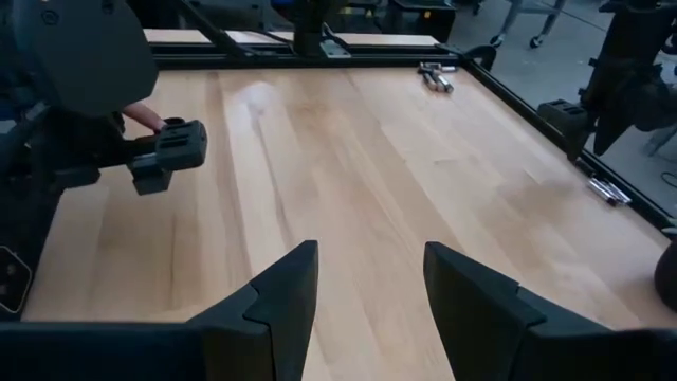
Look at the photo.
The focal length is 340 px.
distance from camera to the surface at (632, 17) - 0.39 m
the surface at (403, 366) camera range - 0.29 m
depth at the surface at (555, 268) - 0.39 m
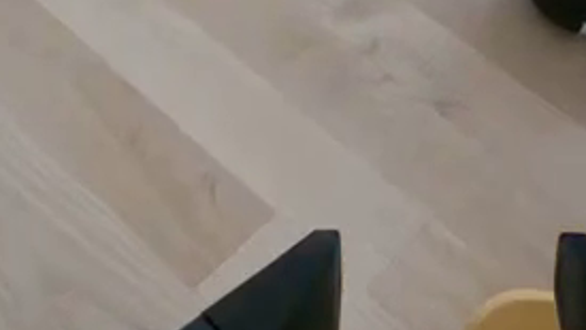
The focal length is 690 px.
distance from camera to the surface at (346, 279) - 0.29 m
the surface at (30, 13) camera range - 0.36 m
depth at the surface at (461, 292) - 0.29 m
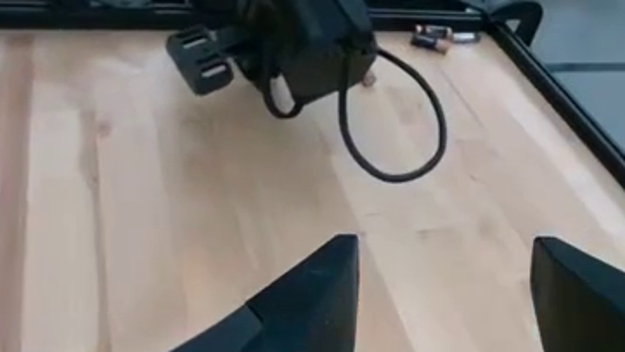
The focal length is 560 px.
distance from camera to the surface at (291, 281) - 0.08 m
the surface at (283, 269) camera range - 0.42 m
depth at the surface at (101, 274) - 0.40 m
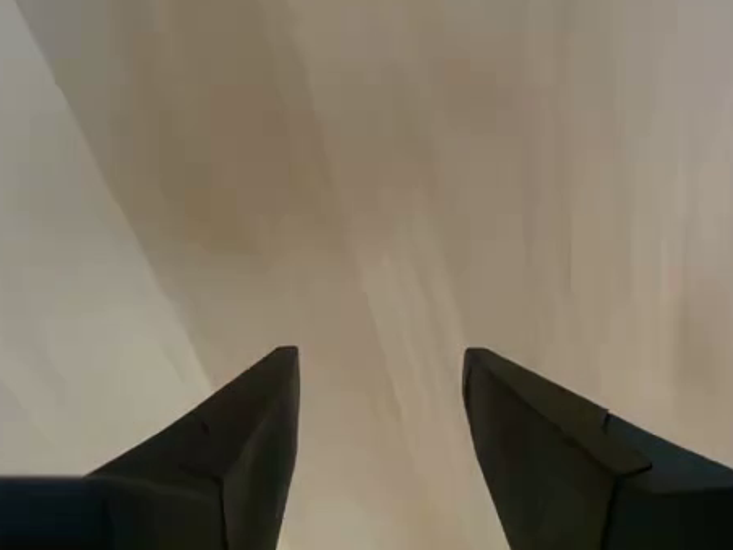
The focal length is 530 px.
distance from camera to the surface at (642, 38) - 0.13 m
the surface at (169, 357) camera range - 0.14 m
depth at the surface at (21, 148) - 0.11 m
